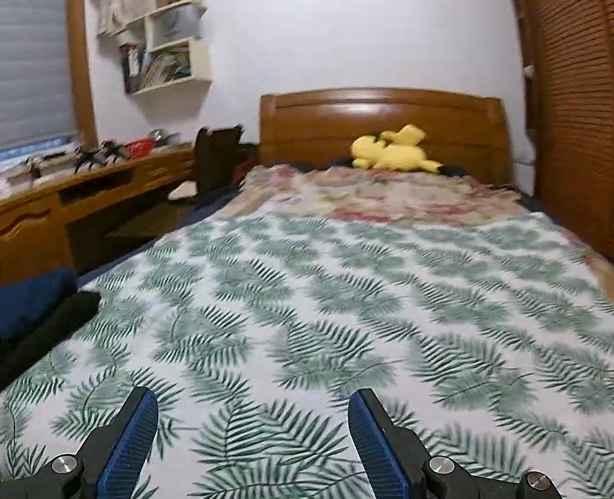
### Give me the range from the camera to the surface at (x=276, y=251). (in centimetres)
83.6

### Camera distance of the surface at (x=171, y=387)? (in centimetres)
37.9

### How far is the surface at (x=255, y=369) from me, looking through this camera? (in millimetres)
420

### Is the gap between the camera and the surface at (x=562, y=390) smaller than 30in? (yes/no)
Yes

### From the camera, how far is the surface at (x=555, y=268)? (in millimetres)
642

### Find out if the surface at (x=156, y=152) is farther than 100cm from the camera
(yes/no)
Yes

